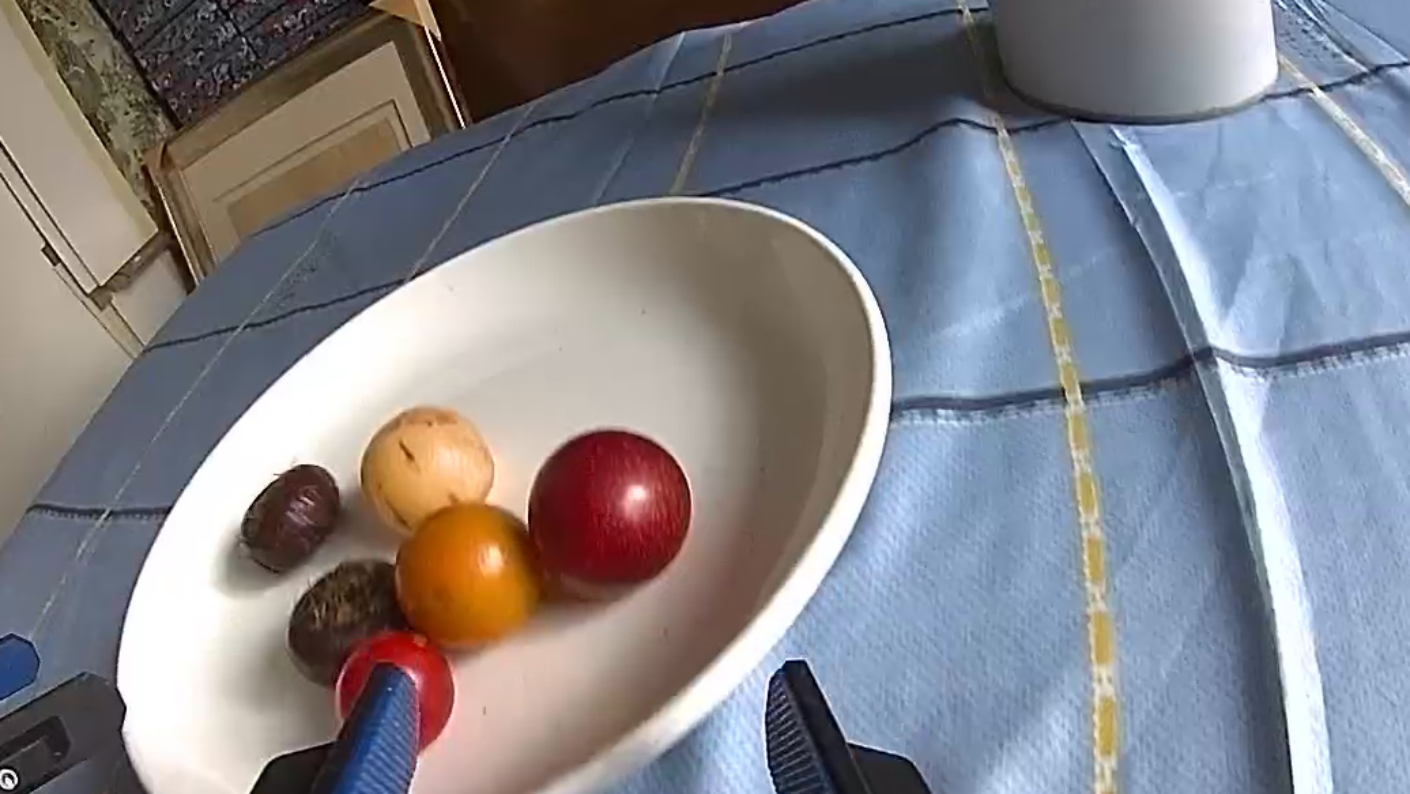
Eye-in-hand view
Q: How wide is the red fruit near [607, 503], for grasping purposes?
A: About 3.8 centimetres.
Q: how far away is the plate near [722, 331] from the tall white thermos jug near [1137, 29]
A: About 21.2 centimetres.
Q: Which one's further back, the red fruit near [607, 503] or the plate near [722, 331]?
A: The plate.
